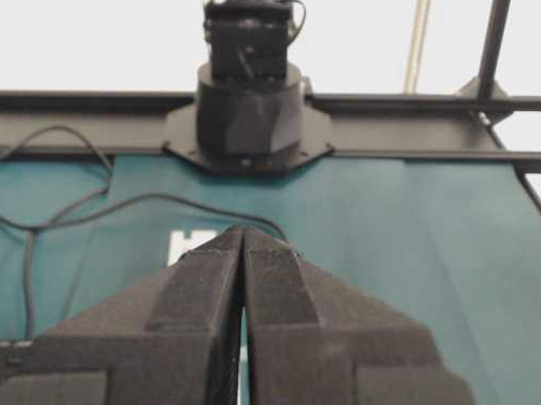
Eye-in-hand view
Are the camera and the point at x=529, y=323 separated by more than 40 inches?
No

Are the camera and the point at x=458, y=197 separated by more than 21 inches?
Yes

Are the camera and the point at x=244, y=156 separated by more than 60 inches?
No

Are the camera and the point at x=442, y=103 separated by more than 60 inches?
No

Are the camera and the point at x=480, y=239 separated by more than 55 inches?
No

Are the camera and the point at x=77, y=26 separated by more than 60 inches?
No

